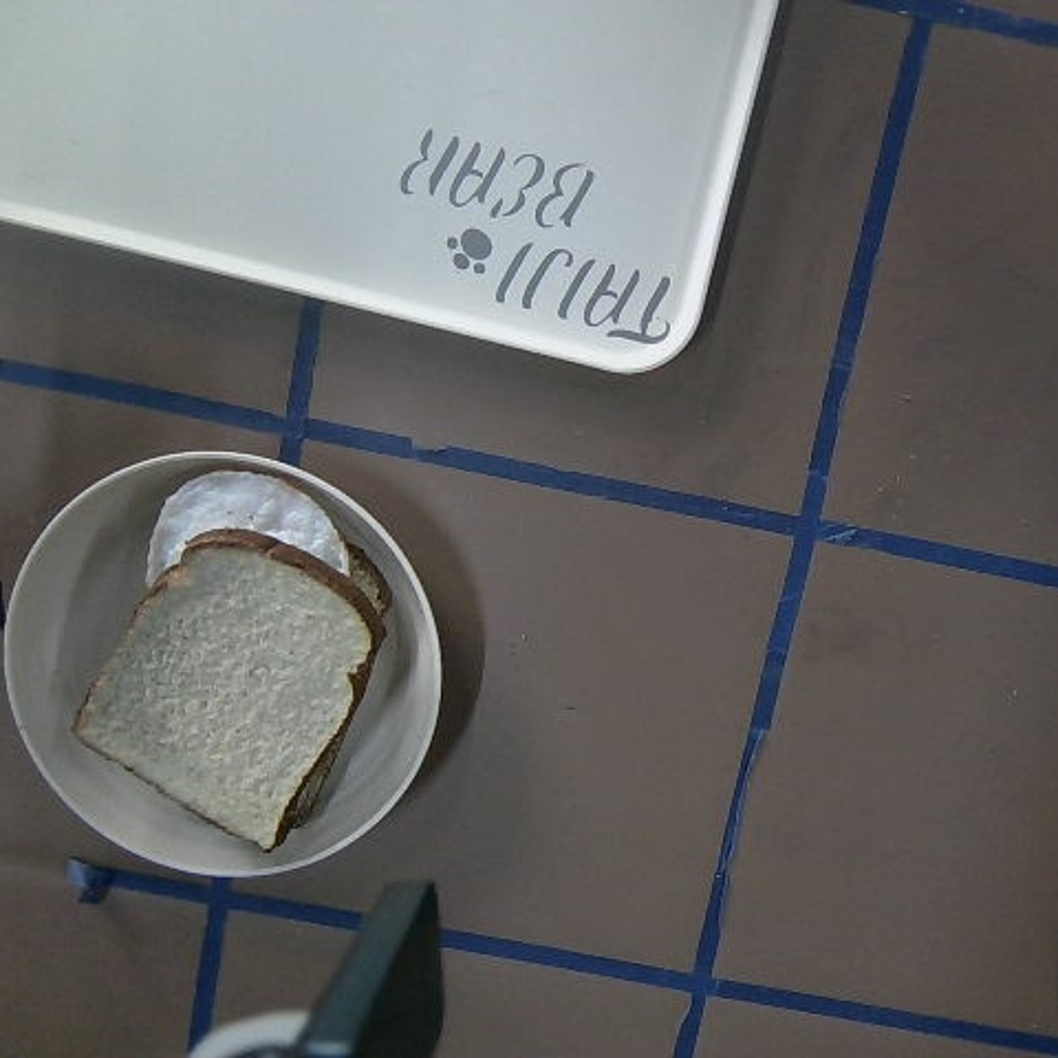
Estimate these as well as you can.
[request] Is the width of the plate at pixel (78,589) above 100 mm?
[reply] Yep
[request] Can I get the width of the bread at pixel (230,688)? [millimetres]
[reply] 104 mm, roughly.
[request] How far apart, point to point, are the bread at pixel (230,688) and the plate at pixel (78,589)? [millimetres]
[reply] It's about 96 mm.
